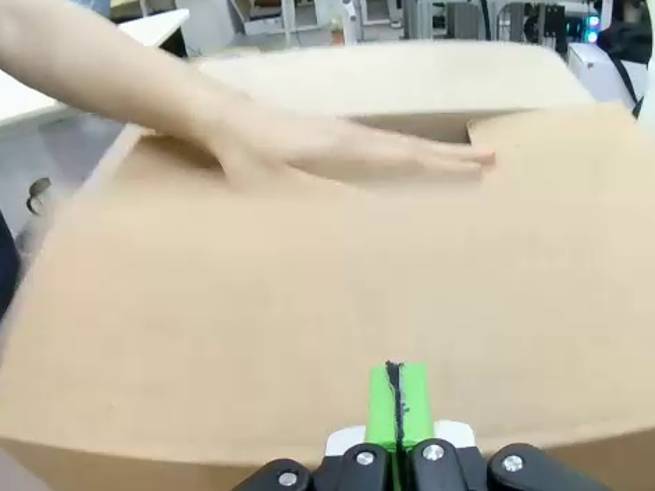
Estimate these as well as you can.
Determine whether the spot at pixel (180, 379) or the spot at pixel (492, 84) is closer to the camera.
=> the spot at pixel (180, 379)
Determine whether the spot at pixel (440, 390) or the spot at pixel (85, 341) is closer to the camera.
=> the spot at pixel (440, 390)
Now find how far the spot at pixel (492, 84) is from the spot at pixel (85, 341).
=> 32.5 cm
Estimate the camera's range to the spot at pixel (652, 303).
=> 17.7 cm
